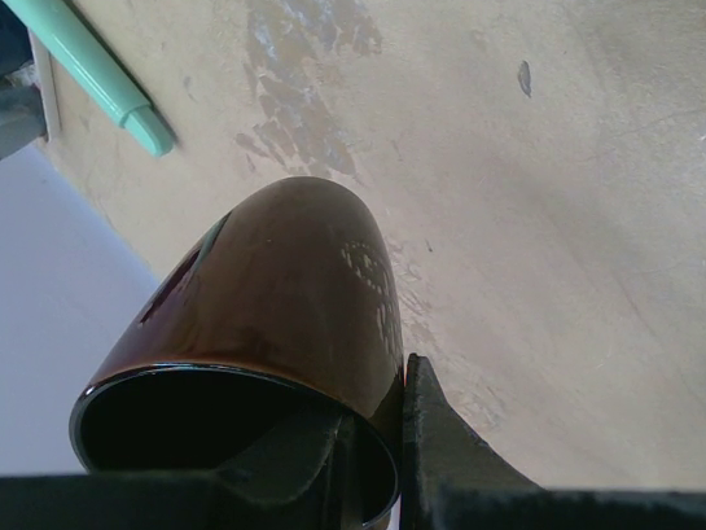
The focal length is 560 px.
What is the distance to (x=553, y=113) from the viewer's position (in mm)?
226

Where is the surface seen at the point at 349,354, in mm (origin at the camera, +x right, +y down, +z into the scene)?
(0, 18, 111)

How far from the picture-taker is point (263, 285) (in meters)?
0.118

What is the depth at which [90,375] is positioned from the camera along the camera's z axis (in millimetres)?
688

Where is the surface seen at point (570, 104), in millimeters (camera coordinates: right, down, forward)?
(89, -65, 218)

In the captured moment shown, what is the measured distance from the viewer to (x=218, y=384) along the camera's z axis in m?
0.144

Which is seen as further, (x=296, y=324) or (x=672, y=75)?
(x=672, y=75)

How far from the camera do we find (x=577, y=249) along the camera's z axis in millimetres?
255

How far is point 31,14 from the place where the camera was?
0.449 meters

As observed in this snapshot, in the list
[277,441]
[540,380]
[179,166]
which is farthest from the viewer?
[179,166]

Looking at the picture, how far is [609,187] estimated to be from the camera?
0.226 meters

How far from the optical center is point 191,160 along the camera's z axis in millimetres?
478

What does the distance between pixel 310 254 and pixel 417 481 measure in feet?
0.231

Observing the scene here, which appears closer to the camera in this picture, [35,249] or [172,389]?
[172,389]

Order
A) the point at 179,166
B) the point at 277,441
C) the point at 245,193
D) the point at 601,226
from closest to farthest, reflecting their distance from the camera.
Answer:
the point at 277,441 < the point at 601,226 < the point at 245,193 < the point at 179,166

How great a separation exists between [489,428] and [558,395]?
0.283ft

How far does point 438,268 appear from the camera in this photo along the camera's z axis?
0.334 m

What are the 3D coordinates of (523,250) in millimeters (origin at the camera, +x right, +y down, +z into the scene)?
(88, -7, 279)

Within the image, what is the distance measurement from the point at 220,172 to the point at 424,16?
252mm

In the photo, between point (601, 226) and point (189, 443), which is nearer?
point (189, 443)

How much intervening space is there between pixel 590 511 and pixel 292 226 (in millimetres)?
114

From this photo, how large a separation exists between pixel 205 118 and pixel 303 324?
1.145 feet

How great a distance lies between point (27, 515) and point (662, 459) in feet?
1.091
